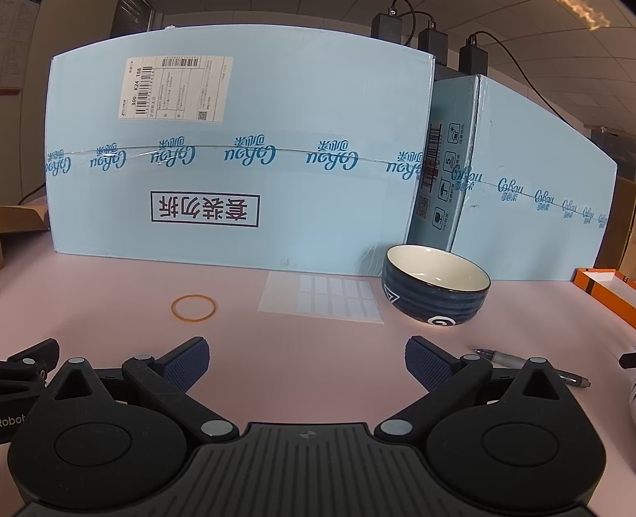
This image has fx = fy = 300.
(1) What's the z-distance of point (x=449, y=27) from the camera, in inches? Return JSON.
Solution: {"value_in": 106.8}
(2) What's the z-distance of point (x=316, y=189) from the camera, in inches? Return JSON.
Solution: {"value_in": 12.9}
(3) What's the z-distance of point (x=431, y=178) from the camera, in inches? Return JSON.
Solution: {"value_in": 16.3}
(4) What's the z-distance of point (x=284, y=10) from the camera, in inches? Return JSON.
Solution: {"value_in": 117.5}
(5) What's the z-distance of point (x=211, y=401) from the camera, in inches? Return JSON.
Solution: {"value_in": 6.7}
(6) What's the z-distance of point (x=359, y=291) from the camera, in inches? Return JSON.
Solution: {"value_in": 13.1}
